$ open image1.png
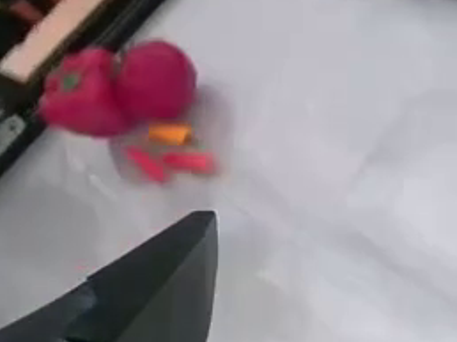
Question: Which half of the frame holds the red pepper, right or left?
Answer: left

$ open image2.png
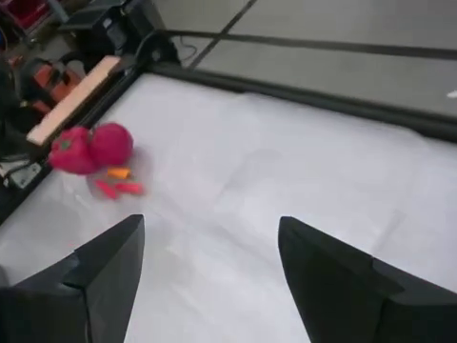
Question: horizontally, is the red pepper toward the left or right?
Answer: left

